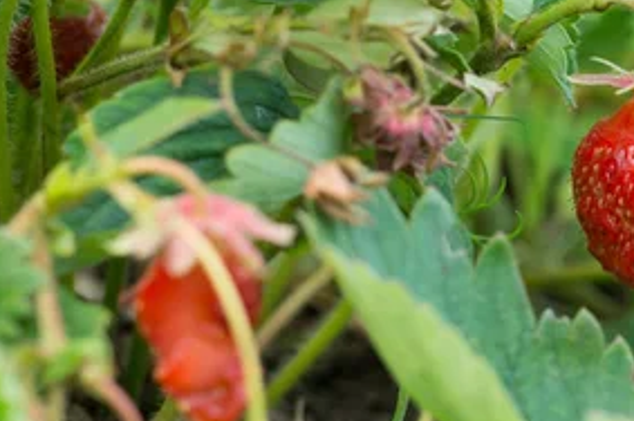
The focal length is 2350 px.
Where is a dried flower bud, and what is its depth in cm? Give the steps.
Location: (399, 124)
Opposite edges: (357, 86), (442, 164)
Size in the image = sqrt((442 - 357)^2 + (164 - 86)^2) = 115 px
Real size: about 1.5 cm
Depth = focal length * real size / size in the image = 2350 * 1.5 / 115 = 30.7 cm
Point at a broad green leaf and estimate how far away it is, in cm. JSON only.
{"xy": [502, 343], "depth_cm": 30.7}
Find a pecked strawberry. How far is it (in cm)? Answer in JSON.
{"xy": [198, 305], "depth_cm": 27.6}
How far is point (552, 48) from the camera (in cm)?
34.0
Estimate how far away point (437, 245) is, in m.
0.303
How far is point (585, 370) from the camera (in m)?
0.309
